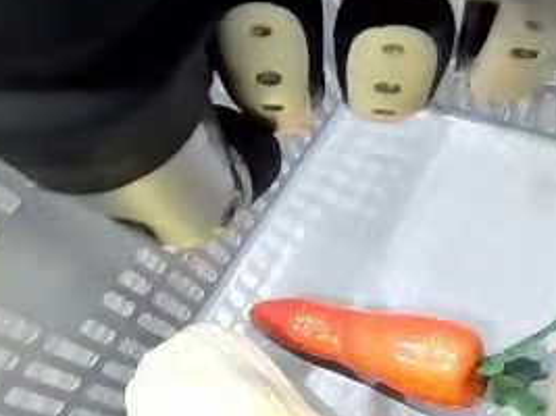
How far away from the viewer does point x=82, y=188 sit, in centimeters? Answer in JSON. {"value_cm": 9.1}
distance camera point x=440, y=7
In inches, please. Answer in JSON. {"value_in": 3.6}
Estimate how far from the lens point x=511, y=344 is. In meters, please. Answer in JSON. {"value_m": 0.323}
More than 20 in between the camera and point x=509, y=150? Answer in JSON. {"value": false}
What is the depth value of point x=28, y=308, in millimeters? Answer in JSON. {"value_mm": 301}
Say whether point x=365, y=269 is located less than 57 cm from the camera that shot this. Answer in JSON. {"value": true}
